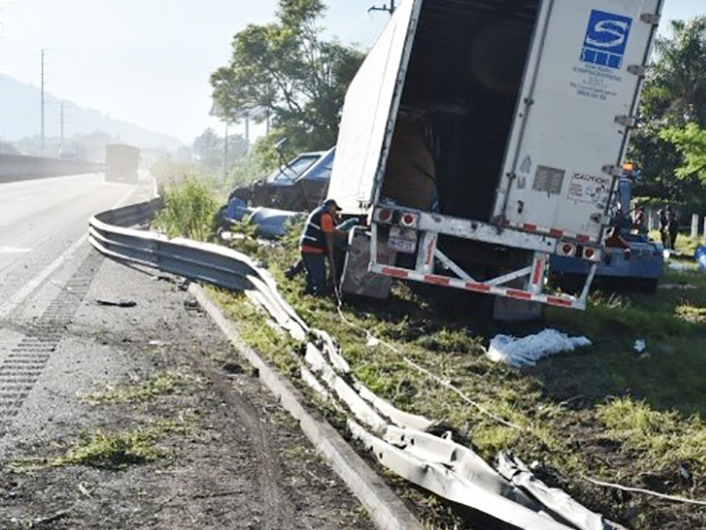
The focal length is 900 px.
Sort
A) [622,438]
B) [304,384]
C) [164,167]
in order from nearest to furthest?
[622,438]
[304,384]
[164,167]

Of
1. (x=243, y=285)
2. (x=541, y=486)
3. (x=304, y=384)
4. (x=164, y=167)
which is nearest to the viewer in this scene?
(x=541, y=486)

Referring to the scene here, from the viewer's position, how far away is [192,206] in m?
18.3

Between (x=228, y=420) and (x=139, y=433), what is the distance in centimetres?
73

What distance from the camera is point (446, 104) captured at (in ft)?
41.9

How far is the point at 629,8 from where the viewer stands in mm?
8807

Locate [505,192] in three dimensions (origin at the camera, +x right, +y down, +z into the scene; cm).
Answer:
(158, -75, 924)

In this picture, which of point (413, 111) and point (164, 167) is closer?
point (413, 111)

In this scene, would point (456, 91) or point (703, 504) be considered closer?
point (703, 504)

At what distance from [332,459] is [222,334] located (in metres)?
4.53

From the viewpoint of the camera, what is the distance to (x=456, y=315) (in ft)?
36.3

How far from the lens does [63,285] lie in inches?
496

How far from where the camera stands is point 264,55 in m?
50.4

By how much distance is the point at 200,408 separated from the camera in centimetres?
661

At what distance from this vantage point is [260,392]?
24.2 feet

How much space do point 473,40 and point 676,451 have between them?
24.1 ft

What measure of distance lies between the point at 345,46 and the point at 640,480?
47.7 metres

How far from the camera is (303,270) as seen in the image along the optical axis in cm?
1256

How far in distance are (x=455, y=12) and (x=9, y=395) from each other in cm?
716

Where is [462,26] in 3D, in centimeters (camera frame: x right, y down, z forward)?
(140, -306, 1141)

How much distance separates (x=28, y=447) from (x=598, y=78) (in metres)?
6.35

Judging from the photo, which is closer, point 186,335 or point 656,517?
point 656,517

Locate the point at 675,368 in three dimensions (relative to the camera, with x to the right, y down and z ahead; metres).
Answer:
(3.04, 0.97, 8.29)
